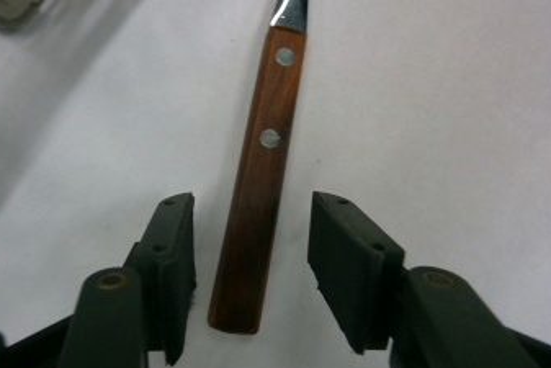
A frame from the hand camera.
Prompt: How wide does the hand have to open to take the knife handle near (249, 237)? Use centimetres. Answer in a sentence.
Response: For the knife handle near (249, 237), the width is 1.4 cm.

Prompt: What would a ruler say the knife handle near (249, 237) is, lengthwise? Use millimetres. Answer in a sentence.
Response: Measured end to end, the knife handle near (249, 237) is approximately 101 mm.

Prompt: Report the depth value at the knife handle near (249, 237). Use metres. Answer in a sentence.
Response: The knife handle near (249, 237) sits 0.115 m from the camera.

